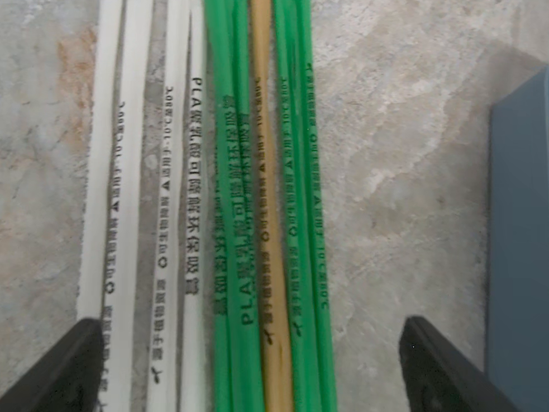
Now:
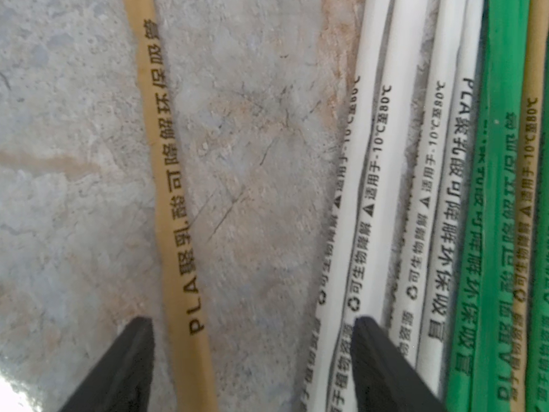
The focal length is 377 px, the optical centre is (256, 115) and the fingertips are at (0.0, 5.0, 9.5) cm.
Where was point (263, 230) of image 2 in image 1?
[23, 252]
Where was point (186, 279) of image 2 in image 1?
out of view
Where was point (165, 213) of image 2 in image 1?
out of view
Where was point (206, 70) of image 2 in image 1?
out of view
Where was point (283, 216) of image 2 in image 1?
[41, 235]
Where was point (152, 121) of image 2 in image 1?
out of view
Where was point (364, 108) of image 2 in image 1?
[102, 126]
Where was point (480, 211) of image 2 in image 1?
[217, 180]
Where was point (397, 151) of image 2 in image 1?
[135, 152]
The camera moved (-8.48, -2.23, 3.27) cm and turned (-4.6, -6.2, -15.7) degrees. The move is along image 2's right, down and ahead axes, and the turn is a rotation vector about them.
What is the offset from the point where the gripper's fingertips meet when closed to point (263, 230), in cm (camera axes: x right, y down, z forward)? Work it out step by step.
Same point in image 1: (23, 252)
Lens distortion: small
Corrected for the turn = (23, 252) rotated by (4.6, 6.2, 15.7) degrees = (58, 155)
Parallax in x = 58 - 263 = -205 px
Pixels from centre = 58 - 256 = -198 px
Depth = (focal length * move right - pixels from centre * move ahead) / parallax = (377 * (-8.48) - (-198) * 3.27) / (-205) = (-3196.96 - (-647.46)) / (-205) = -2549.5 / (-205) = 12.4 cm
Right of the camera ~ 0.2 cm
Down from the camera ~ 3.5 cm
From the fingertips = (right, down, depth) - fingertips = (0.2, 3.5, 12.4) - (0.0, 5.0, 9.5) = (0.2, -1.5, 2.9) cm
Between the fingers? no
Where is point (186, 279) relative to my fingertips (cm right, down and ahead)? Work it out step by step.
Same point in image 1: out of view, so can't triangulate
Depth by eye ~ 10.9 cm
Right of the camera ~ -2.0 cm
Down from the camera ~ 4.4 cm
From the fingertips = (right, down, depth) - fingertips = (-2.0, 4.4, 10.9) - (0.0, 5.0, 9.5) = (-2.0, -0.6, 1.4) cm
Between the fingers? no
